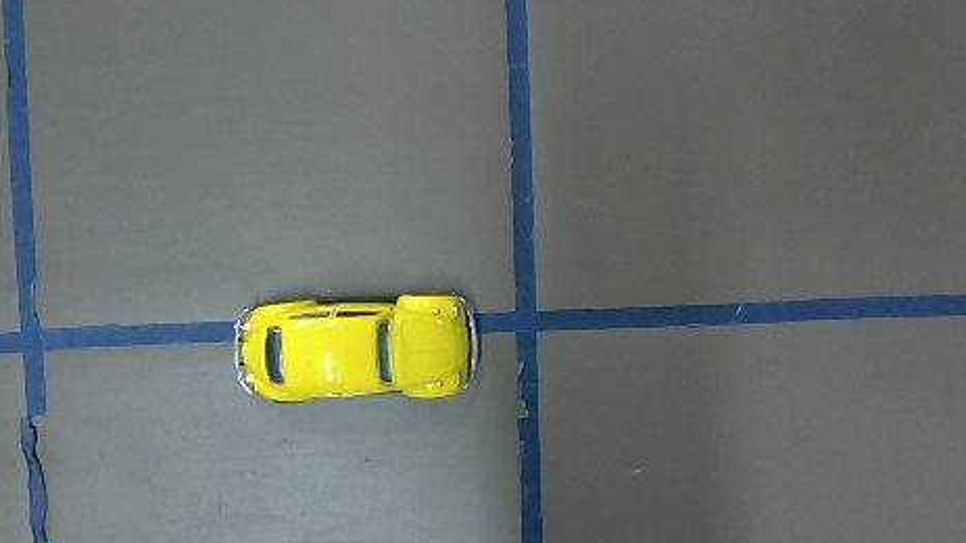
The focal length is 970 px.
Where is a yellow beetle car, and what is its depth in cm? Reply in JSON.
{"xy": [303, 349], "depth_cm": 44.1}
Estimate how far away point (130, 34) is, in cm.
46.5
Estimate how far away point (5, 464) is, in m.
0.477
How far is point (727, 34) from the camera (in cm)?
45.6
